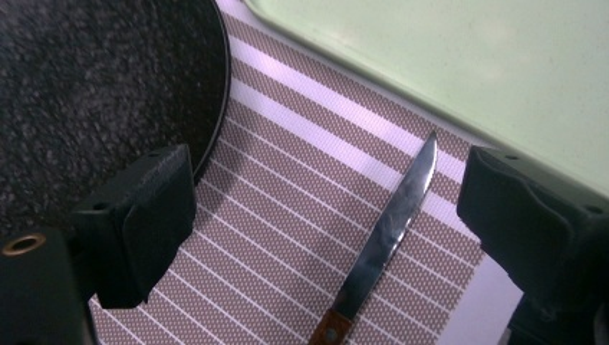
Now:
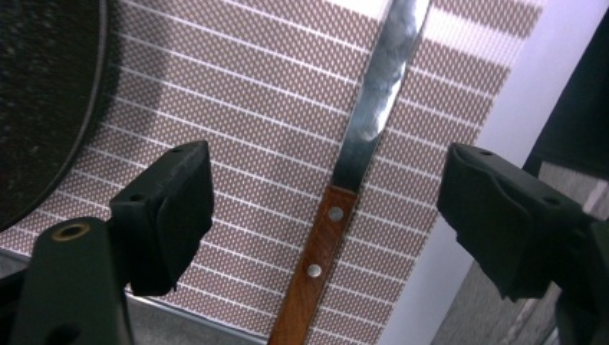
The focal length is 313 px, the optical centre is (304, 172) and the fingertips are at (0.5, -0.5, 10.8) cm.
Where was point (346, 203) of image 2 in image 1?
[341, 328]
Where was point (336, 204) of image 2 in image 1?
[333, 326]
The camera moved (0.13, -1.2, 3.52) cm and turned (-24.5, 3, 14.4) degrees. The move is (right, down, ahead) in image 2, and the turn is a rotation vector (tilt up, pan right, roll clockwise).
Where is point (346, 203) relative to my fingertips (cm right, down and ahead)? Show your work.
Match in image 1: (341, 328)
Lens distortion: small
Corrected for the turn = (341, 328) rotated by (24.5, -3, -14.4) degrees = (339, 173)
Parallax in y = 173 − 203 = -30 px
Pixels from centre = 173 − 172 = 1 px
Depth = (focal length × move down − pixels from centre × move ahead) ÷ parallax = (313 × (-1.2) − 1 × 3.52) ÷ (-30) = (-375.6 − 3.52) ÷ (-30) = -379.12 ÷ (-30) = 12.6 cm
Right of the camera = (x − centre x) × depth ÷ focal length = (346 − 304) × 12.6 ÷ 313 = 1.7 cm
Down from the camera = (y − centre y) × depth ÷ focal length = (203 − 172) × 12.6 ÷ 313 = 1.2 cm
From the fingertips = (right, down, depth) − fingertips = (1.7, 1.2, 12.6) − (0.5, -0.5, 10.8) = (1.2, 1.7, 1.8) cm
Would closing now pinch that exact spot? no
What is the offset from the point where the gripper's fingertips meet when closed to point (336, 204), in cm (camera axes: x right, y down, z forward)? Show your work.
Match in image 1: (333, 326)
Lens distortion: small
Corrected for the turn = (333, 326) rotated by (24.5, -3, -14.4) degrees = (332, 174)
Parallax in y = 174 − 204 = -30 px
Pixels from centre = 174 − 172 = 2 px
Depth = (focal length × move down − pixels from centre × move ahead) ÷ parallax = (313 × (-1.2) − 2 × 3.52) ÷ (-30) = (-375.6 − 7.04) ÷ (-30) = -382.64 ÷ (-30) = 12.8 cm
Right of the camera = (x − centre x) × depth ÷ focal length = (336 − 304) × 12.8 ÷ 313 = 1.3 cm
Down from the camera = (y − centre y) × depth ÷ focal length = (204 − 172) × 12.8 ÷ 313 = 1.3 cm
From the fingertips = (right, down, depth) − fingertips = (1.3, 1.3, 12.8) − (0.5, -0.5, 10.8) = (0.8, 1.8, 2.0) cm
Would closing now pinch that exact spot? no
